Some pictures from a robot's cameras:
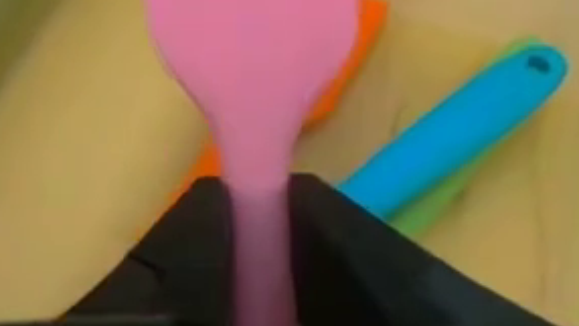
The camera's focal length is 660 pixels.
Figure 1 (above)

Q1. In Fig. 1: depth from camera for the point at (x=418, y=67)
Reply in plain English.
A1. The camera sees the point at (x=418, y=67) at a depth of 20.6 centimetres.

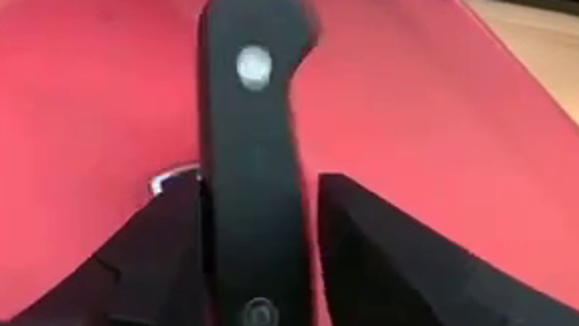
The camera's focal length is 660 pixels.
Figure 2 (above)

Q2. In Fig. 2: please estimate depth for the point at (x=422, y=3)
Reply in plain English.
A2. The point at (x=422, y=3) is at a depth of 11.6 centimetres.

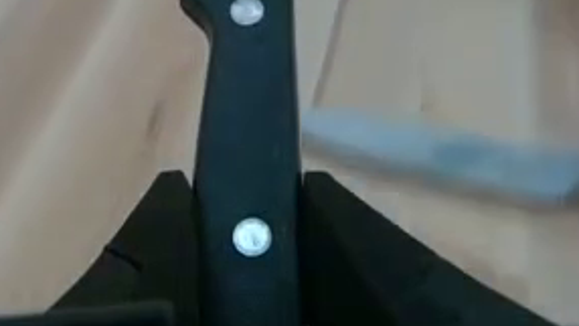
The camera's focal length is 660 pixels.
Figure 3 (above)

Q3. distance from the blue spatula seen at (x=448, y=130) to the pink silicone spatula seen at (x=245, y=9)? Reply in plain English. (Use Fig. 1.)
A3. Taking depth into account, the blue spatula seen at (x=448, y=130) and the pink silicone spatula seen at (x=245, y=9) are 8.5 centimetres apart.

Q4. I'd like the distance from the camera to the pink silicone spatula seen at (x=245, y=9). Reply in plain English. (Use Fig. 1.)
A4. Along the camera's viewing axis, the pink silicone spatula seen at (x=245, y=9) is 9.5 centimetres out.

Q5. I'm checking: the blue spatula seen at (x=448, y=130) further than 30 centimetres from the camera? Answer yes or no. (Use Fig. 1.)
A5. no

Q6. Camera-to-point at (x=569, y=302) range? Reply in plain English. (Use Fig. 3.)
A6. From the lens, the point at (x=569, y=302) is about 24.3 centimetres away.

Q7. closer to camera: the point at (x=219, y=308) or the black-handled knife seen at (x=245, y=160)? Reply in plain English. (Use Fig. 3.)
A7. Between the black-handled knife seen at (x=245, y=160) and the point at (x=219, y=308), the nearer to the camera turns out to be the point at (x=219, y=308).

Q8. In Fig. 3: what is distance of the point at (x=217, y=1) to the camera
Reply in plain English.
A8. The image puts the point at (x=217, y=1) at a depth of 11.0 centimetres.

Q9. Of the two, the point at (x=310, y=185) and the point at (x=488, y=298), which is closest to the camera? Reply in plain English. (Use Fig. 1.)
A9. Between the point at (x=310, y=185) and the point at (x=488, y=298), the one closer to the camera is the point at (x=488, y=298).

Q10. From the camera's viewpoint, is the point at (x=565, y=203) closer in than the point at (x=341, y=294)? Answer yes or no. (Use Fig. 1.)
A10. no

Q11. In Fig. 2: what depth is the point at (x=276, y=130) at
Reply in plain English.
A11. The point at (x=276, y=130) is at a depth of 9.8 centimetres.

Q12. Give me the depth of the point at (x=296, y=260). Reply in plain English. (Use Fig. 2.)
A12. Measured from the camera, the point at (x=296, y=260) is 9.7 centimetres away.

